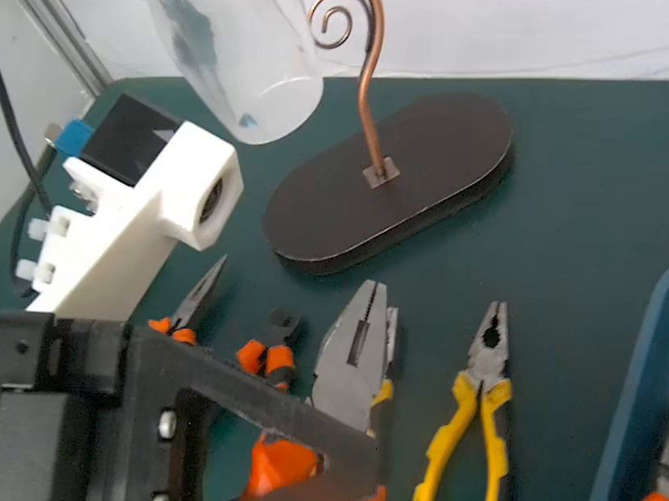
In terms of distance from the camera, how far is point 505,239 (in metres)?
0.424

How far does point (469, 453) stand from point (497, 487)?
3.2 centimetres

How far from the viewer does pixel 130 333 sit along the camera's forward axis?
0.144m

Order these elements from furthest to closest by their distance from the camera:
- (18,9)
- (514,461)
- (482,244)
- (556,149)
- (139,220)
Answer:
(18,9) → (556,149) → (482,244) → (514,461) → (139,220)

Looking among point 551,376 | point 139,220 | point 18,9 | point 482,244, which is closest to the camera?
point 139,220

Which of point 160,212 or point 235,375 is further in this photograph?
point 160,212

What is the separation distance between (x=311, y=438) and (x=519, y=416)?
0.222m

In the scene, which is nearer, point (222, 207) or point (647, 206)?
point (222, 207)

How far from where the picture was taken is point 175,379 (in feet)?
0.466

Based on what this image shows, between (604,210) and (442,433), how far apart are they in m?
0.205

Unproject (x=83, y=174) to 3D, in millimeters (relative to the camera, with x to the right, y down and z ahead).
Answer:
(-84, -23, 180)

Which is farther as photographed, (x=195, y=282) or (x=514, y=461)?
(x=195, y=282)

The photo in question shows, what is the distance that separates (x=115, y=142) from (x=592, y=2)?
16.75 inches

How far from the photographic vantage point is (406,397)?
361 millimetres

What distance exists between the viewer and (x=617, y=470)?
0.784 ft

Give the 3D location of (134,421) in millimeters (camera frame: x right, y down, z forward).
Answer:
(-51, 41, 131)

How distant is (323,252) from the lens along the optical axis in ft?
1.455

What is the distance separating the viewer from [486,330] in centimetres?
36.2

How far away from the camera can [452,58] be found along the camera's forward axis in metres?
0.558

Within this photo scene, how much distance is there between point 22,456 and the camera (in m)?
0.121

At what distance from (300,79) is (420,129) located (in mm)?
209

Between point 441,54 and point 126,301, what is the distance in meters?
0.455

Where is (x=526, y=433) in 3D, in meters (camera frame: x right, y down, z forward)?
(0.115, 0.104, 0.324)
